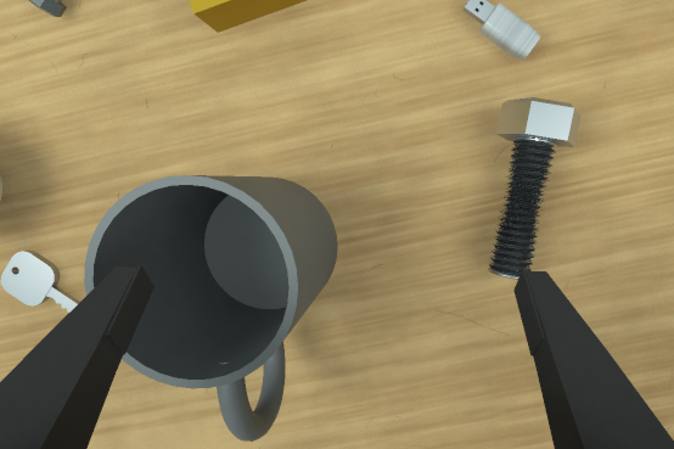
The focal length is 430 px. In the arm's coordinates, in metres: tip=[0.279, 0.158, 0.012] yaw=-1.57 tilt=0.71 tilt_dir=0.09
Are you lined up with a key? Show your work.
Key: at (34, 280)
Going straight down, the gripper lands at: (365, 236)
Offset right in the image: about -0.171 m
Offset up in the image: about -0.027 m
Image right, in the arm's axes = (cos(yaw), sin(yaw)) = (cos(-1.57), sin(-1.57)) = (0.001, -1.000)
Image up, in the arm's axes = (-sin(yaw), cos(yaw)) = (1.000, 0.001)
Move = offset right * image right + offset up * image up = -0.171 * (0.001, -1.000) + (-0.027) * (1.000, 0.001) = (-0.027, 0.171) m
Target = tip + move = (0.279, 0.158) + (-0.027, 0.171) = (0.252, 0.329) m
Distance to move = sqrt((-0.027)^2 + 0.171^2) = 0.173 m
Lined up (within 0.02 m)? 0.173 >= 0.02, so no
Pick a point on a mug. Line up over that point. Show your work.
Mug: at (218, 281)
Going straight down, the gripper lands at: (365, 236)
Offset right in the image: about -0.075 m
Offset up in the image: about -0.025 m
Image right, in the arm's axes = (cos(yaw), sin(yaw)) = (cos(-1.57), sin(-1.57)) = (0.001, -1.000)
Image up, in the arm's axes = (-sin(yaw), cos(yaw)) = (1.000, 0.001)
Move = offset right * image right + offset up * image up = -0.075 * (0.001, -1.000) + (-0.025) * (1.000, 0.001) = (-0.025, 0.075) m
Target = tip + move = (0.279, 0.158) + (-0.025, 0.075) = (0.254, 0.233) m
Distance to move = sqrt((-0.025)^2 + 0.075^2) = 0.079 m
Lined up before moving (within 0.02 m)? 0.079 >= 0.02, so no
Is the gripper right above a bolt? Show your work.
Bolt: at (531, 162)
Going straight down, the gripper lands at: (365, 236)
Offset right in the image: about 0.075 m
Offset up in the image: about 0.037 m
Image right, in the arm's axes = (cos(yaw), sin(yaw)) = (cos(-1.57), sin(-1.57)) = (0.001, -1.000)
Image up, in the arm's axes = (-sin(yaw), cos(yaw)) = (1.000, 0.001)
Move = offset right * image right + offset up * image up = 0.075 * (0.001, -1.000) + 0.037 * (1.000, 0.001) = (0.037, -0.075) m
Target = tip + move = (0.279, 0.158) + (0.037, -0.075) = (0.316, 0.083) m
Distance to move = sqrt(0.037^2 + (-0.075)^2) = 0.084 m
Lined up (within 0.02 m)? 0.084 >= 0.02, so no
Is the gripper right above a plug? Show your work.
Plug: at (503, 27)
Going straight down, the gripper lands at: (365, 236)
Offset right in the image: about 0.062 m
Offset up in the image: about 0.099 m
Image right, in the arm's axes = (cos(yaw), sin(yaw)) = (cos(-1.57), sin(-1.57)) = (0.001, -1.000)
Image up, in the arm's axes = (-sin(yaw), cos(yaw)) = (1.000, 0.001)
Move = offset right * image right + offset up * image up = 0.062 * (0.001, -1.000) + 0.099 * (1.000, 0.001) = (0.099, -0.062) m
Target = tip + move = (0.279, 0.158) + (0.099, -0.062) = (0.378, 0.096) m
Distance to move = sqrt(0.099^2 + (-0.062)^2) = 0.117 m
Lined up (within 0.02 m)? 0.117 >= 0.02, so no
